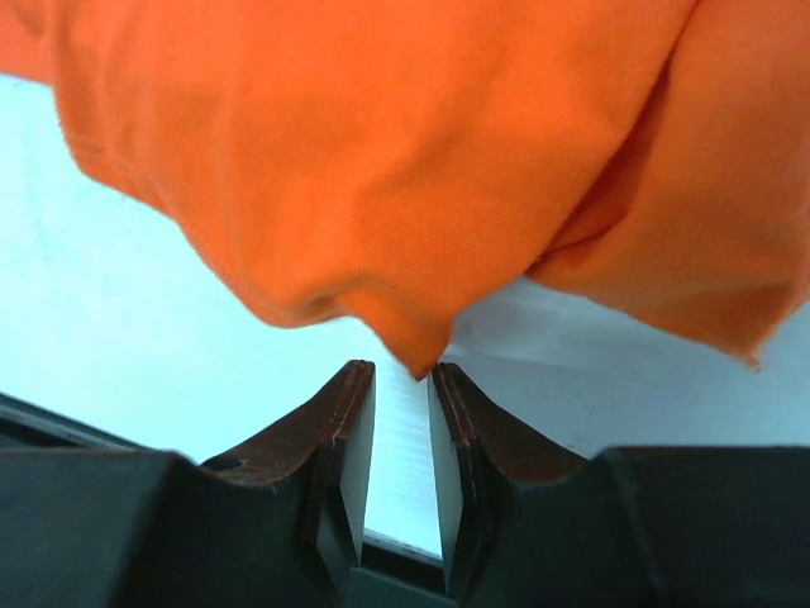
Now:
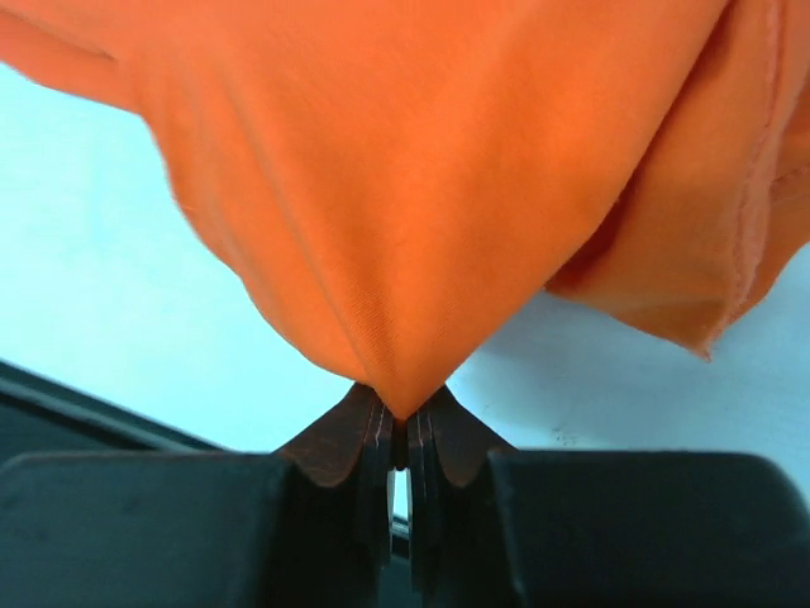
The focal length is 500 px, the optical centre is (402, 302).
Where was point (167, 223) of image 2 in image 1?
[115, 225]
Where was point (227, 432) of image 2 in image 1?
[203, 452]
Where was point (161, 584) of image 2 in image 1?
on the gripper
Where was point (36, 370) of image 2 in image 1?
[5, 387]
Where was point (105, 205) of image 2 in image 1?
[48, 207]
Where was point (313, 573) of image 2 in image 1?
on the gripper
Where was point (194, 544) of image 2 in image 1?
on the gripper
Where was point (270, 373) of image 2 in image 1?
[241, 388]
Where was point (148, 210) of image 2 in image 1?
[93, 211]
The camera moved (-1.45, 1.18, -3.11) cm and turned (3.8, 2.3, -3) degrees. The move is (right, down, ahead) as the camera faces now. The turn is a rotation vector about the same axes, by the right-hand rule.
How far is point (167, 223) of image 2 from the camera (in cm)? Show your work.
Same point in image 1: (115, 225)
Lens distortion: small
With the camera's turn undone = (115, 225) rotated by (-3.8, -2.3, 3) degrees = (94, 242)
Shift in x = 94 - 167 = -73 px
Pixels from centre = 94 - 402 = -308 px
Depth = (focal length * move right - pixels from centre * move ahead) / shift = (500 * (-1.45) - (-308) * (-3.11)) / (-73) = (-725 - 957.88) / (-73) = -1682.88 / (-73) = 23.1 cm
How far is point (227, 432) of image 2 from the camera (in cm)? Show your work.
Same point in image 1: (203, 452)
Lens distortion: small
With the camera's turn undone = (203, 452) rotated by (-3.8, -2.3, 3) degrees = (166, 480)
Shift in x = 166 - 227 = -61 px
Pixels from centre = 166 - 402 = -236 px
Depth = (focal length * move right - pixels from centre * move ahead) / shift = (500 * (-1.45) - (-236) * (-3.11)) / (-61) = (-725 - 733.96) / (-61) = -1458.96 / (-61) = 23.9 cm
